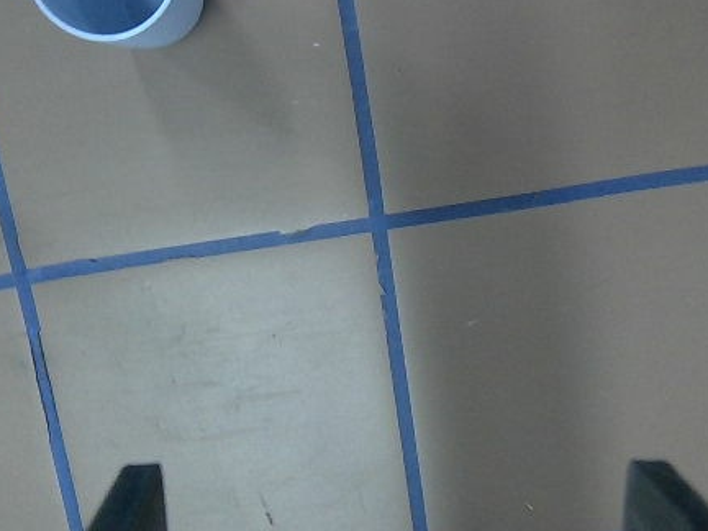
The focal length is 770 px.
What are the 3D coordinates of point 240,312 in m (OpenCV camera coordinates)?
(-0.075, 0.031, 0.503)

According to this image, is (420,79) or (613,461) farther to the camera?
(613,461)

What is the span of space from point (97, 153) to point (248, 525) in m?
0.270

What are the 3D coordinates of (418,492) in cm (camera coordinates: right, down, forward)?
(4.4, 15.4, 51.7)

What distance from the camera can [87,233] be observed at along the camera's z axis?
19.60 inches

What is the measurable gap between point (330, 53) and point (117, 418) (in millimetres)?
280

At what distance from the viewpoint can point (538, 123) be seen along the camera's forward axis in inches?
18.83

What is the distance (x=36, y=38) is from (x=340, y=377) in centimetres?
28.9

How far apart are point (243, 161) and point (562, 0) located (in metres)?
0.217

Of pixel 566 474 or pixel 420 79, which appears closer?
pixel 420 79

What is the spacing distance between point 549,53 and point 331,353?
231 mm

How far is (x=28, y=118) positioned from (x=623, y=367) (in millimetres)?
415

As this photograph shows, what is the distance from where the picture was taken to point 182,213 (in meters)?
0.494

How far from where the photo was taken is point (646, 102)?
47.4cm

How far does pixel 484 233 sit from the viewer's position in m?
0.490

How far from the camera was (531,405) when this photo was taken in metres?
0.506

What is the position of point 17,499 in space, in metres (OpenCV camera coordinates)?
(-0.237, 0.164, 0.528)

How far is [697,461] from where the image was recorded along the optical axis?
507 millimetres

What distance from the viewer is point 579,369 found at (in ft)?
1.644

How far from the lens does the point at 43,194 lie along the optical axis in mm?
495
